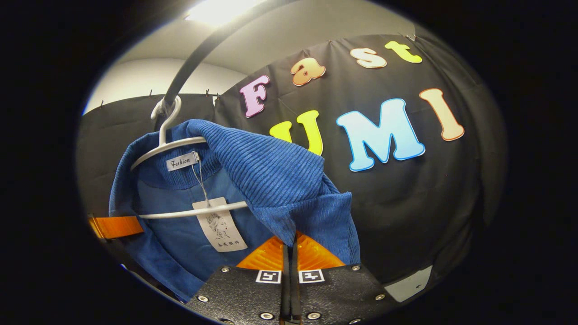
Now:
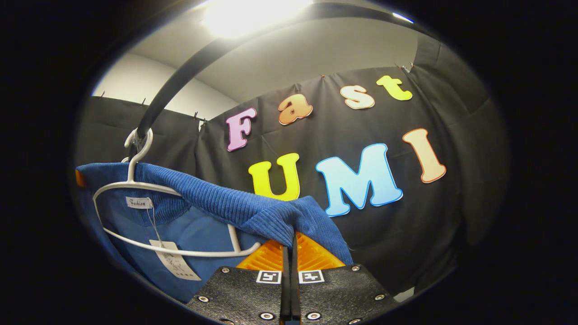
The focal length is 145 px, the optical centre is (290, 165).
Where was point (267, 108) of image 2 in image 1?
[279, 73]
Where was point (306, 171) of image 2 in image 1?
[327, 127]
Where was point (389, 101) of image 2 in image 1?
[400, 62]
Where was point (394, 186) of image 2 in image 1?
[416, 140]
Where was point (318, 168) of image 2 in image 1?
[338, 122]
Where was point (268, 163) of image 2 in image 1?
[288, 123]
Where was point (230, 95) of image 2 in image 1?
[239, 70]
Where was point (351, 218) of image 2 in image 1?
[375, 172]
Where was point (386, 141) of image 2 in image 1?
[404, 97]
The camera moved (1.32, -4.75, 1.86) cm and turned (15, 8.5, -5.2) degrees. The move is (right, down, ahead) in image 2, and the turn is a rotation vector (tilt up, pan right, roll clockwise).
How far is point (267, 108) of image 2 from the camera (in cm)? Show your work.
Same point in image 1: (279, 73)
Lens distortion: too large to triangulate
Depth ≈ 97.6 cm
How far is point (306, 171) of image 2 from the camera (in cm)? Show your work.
Same point in image 1: (327, 127)
Lens distortion: too large to triangulate
Depth ≈ 74.2 cm
